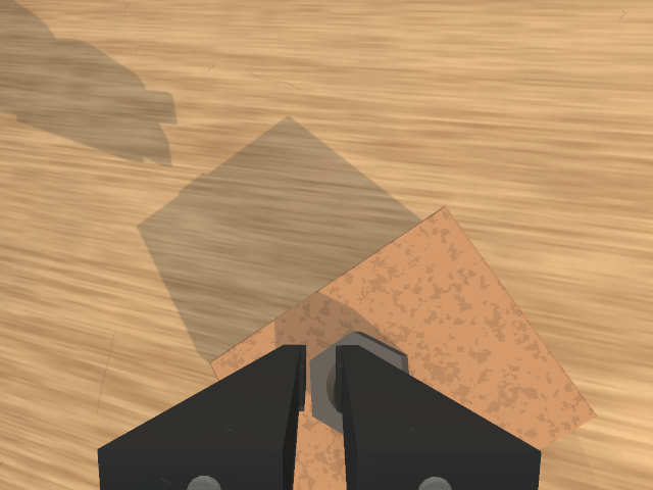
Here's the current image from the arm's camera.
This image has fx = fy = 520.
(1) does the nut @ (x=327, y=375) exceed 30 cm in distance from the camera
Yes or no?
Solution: no
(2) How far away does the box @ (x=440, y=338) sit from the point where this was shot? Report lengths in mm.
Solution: 186 mm
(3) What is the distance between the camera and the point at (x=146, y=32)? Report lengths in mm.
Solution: 359 mm
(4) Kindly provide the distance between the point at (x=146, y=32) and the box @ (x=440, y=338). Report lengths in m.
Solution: 0.300 m
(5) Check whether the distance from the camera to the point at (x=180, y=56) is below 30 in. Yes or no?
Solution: yes
